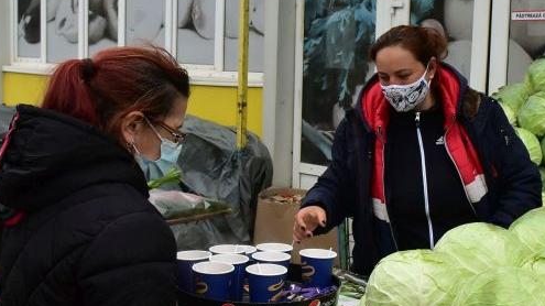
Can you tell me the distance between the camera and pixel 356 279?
125 inches

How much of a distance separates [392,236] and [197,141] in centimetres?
466

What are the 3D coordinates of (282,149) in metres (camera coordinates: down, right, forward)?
(-0.03, 0.11, 8.89)

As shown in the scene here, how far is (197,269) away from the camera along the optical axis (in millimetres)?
2091

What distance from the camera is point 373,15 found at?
8.03 meters

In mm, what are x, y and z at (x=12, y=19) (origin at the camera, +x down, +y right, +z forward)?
(-1939, -3791, 13836)

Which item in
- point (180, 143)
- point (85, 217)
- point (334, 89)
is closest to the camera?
point (85, 217)

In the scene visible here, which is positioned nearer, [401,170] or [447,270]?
[447,270]

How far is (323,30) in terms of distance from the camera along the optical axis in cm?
855

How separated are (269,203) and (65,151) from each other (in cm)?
568

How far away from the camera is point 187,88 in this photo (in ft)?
7.15

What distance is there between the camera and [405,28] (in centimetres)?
330

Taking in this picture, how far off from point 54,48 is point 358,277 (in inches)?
409

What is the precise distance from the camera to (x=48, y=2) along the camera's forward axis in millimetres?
12966

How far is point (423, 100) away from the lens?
3.38 metres

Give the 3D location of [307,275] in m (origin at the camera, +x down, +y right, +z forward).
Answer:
(0.30, 0.09, 2.17)

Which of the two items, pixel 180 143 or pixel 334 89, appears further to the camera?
pixel 334 89

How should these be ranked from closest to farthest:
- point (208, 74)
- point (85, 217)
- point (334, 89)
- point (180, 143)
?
point (85, 217)
point (180, 143)
point (334, 89)
point (208, 74)

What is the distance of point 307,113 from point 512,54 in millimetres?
2449

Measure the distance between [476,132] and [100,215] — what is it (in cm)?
188

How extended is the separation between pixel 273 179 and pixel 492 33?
2781mm

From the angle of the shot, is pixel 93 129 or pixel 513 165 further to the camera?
pixel 513 165

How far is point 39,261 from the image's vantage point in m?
1.97
